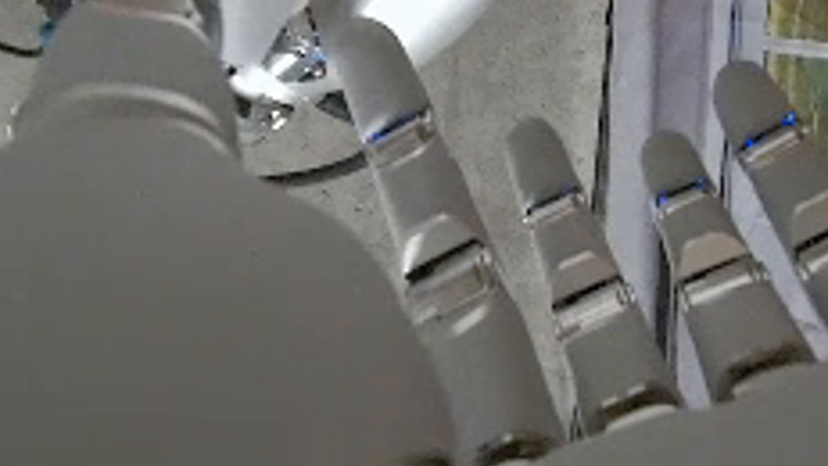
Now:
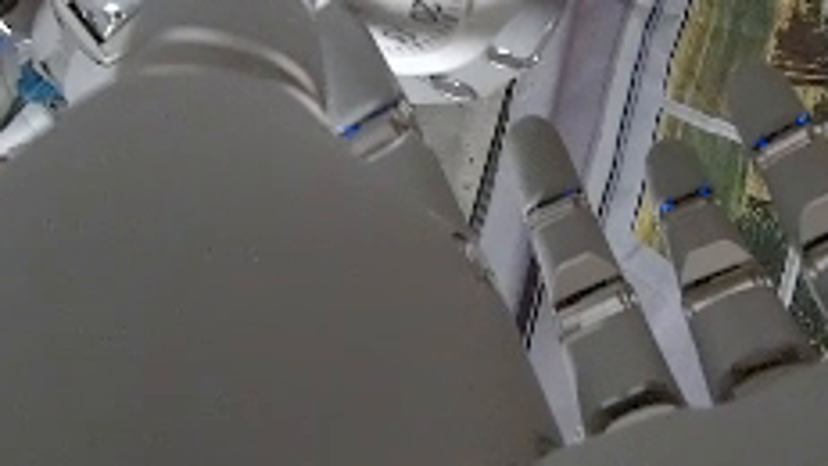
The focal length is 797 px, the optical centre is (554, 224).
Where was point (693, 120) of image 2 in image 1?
[804, 51]
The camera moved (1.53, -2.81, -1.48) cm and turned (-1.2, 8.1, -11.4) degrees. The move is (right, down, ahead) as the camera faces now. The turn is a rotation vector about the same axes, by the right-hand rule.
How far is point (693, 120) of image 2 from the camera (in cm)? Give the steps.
Match in image 1: (804, 51)
Lens distortion: small, but non-square pixels can throw off triangulation
Estimated depth ≈ 72.5 cm
